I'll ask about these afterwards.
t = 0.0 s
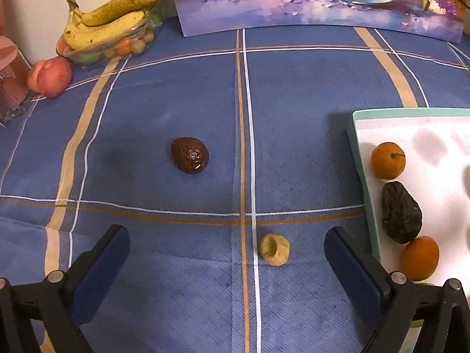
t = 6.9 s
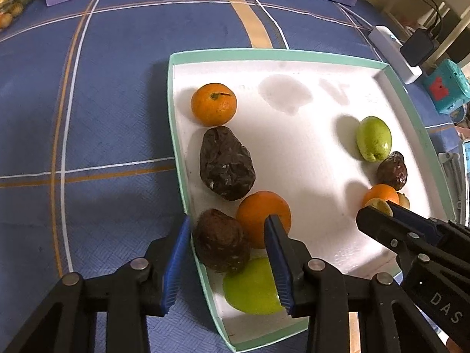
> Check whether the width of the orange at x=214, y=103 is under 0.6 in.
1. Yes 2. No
2.
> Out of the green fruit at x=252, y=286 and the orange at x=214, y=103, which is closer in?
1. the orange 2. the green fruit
2.
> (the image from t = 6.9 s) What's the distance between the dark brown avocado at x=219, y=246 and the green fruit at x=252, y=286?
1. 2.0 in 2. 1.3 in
2.
